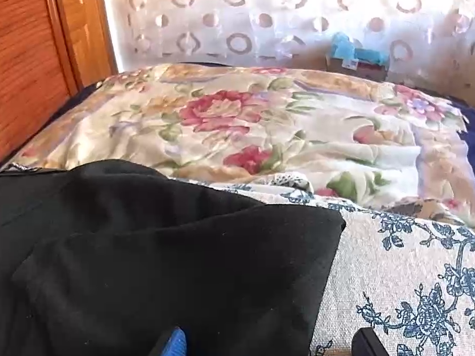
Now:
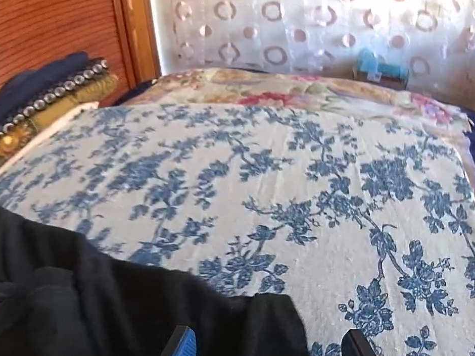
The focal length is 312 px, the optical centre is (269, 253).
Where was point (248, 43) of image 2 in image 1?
[208, 32]
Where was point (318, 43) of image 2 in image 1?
[286, 28]
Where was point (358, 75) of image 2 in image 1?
[332, 63]
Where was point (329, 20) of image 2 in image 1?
[298, 3]
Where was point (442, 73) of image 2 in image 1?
[427, 58]
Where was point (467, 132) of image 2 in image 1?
[462, 132]
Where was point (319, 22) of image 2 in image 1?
[287, 5]
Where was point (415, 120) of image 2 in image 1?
[401, 120]
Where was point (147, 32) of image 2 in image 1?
[100, 27]
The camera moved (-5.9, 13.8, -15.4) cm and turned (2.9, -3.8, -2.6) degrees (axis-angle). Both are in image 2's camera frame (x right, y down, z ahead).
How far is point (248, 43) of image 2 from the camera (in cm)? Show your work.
In image 1: (208, 32)
Lens distortion: too large to triangulate
Estimated depth ≈ 170.7 cm
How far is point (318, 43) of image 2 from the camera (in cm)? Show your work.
In image 1: (286, 28)
Lens distortion: too large to triangulate
Estimated depth ≈ 159.1 cm
